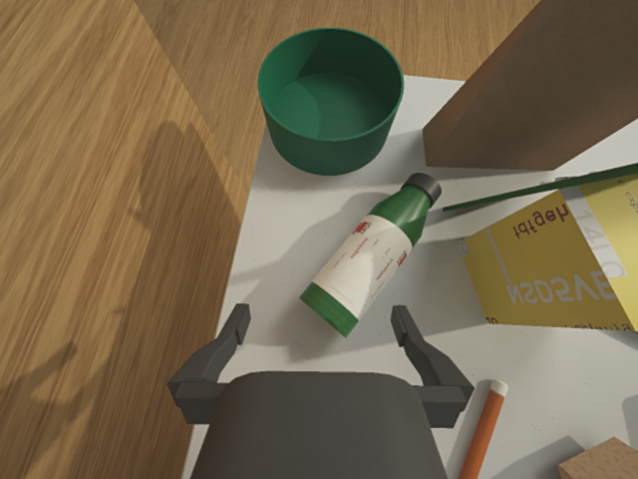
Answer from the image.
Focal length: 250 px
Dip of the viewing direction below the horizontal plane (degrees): 73
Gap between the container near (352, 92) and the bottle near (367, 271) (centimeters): 4.0
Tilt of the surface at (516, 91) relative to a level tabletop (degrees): 90
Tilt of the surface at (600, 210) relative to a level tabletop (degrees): 0
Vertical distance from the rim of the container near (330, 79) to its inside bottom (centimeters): 4.2
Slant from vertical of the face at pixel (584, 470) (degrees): 19
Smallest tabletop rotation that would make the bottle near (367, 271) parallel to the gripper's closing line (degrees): 51
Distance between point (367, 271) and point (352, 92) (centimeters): 19.7
